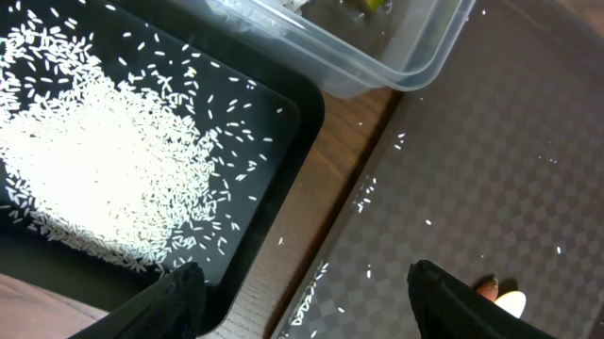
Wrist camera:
### How far does the arm still need to advance before the fingertips are even with the black tray at (39, 260)? No need to be exact.
8 centimeters

### teleop check: sideways distance from claw to the black tray at (39, 260)? No need to be exact.
Left 17 centimeters

